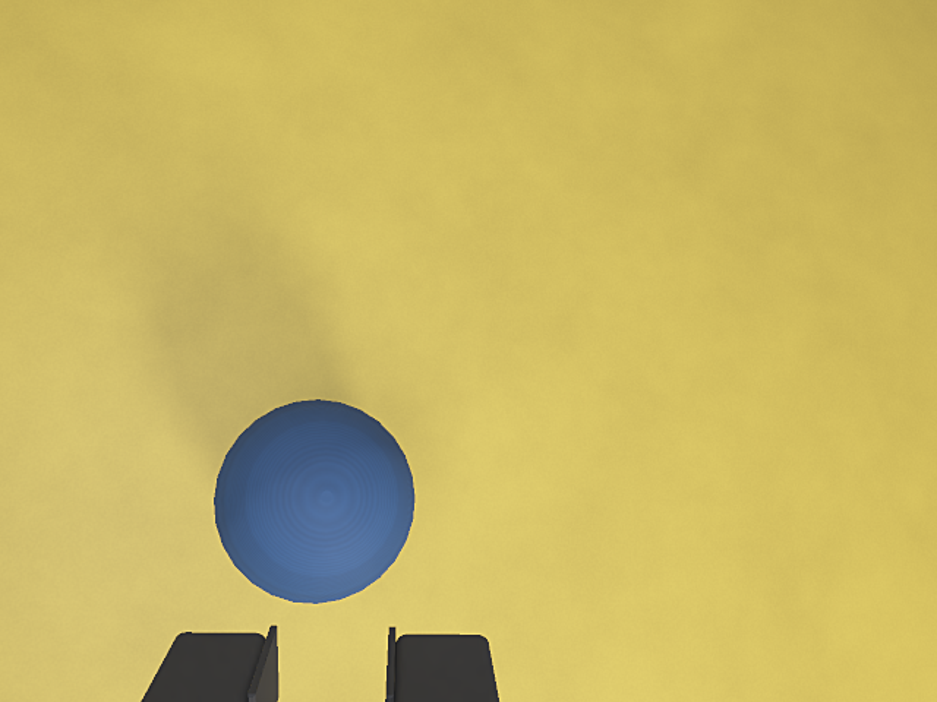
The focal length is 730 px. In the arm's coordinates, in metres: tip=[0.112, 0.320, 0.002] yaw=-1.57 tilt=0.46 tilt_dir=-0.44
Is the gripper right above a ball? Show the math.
Ball: at (314, 502)
Where the gripper would land: (293, 593)
Offset right in the picture ~ 0.003 m
Offset up in the picture ~ 0.023 m
Picture right, in the arm's axes = (cos(yaw), sin(yaw)) = (cos(-1.57), sin(-1.57)) = (0.001, -1.000)
Picture up, in the arm's axes = (-sin(yaw), cos(yaw)) = (1.000, 0.001)
Move = offset right * picture right + offset up * picture up = 0.003 * (0.001, -1.000) + 0.023 * (1.000, 0.001) = (0.023, -0.003) m
Target = tip + move = (0.112, 0.320) + (0.023, -0.003) = (0.135, 0.317) m
Distance to move = sqrt(0.023**2 + (-0.003)**2) = 0.023 m
Lined up (within 0.02 m)? 0.023 >= 0.02, so no
